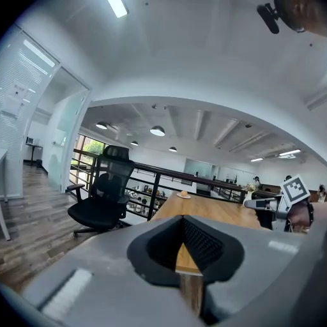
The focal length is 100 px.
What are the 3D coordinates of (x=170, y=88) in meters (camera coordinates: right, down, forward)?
(0.077, -1.274, 1.406)

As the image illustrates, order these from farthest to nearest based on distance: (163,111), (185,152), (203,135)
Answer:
1. (185,152)
2. (203,135)
3. (163,111)

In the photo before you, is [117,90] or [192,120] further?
[192,120]

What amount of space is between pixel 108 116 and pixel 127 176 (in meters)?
5.32

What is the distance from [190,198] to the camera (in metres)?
0.94

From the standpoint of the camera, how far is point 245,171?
5.16m

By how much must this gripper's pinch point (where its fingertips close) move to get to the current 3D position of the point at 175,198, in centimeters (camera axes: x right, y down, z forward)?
(8.3, 28.0, 76.8)

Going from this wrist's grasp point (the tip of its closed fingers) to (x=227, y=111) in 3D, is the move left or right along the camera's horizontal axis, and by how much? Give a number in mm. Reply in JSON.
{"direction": "right", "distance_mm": 954}

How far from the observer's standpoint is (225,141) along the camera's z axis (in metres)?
4.90

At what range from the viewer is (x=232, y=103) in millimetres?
1109

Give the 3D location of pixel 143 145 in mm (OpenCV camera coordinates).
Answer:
(-1532, -1373, 7274)

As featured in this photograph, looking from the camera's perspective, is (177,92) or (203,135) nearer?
(177,92)

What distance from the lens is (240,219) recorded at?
1.761ft

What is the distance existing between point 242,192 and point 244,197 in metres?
0.08

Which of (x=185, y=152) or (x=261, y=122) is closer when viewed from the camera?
(x=261, y=122)

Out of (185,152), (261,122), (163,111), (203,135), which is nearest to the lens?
(261,122)

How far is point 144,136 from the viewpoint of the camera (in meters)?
7.23

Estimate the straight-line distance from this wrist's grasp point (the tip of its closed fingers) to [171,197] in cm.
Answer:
85.7

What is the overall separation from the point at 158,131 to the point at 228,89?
2301mm

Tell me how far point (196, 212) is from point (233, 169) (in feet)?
22.20

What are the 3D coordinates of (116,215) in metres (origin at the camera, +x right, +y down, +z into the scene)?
(-0.504, 0.529, 0.908)

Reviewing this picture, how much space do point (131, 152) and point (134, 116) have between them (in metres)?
3.06

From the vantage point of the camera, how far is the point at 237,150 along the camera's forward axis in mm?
5151

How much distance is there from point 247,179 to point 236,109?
238.50 inches

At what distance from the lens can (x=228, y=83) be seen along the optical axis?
115.8 centimetres

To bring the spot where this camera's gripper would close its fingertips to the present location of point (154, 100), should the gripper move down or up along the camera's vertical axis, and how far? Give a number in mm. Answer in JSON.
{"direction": "up", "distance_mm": 1165}

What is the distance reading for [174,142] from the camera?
6808 millimetres
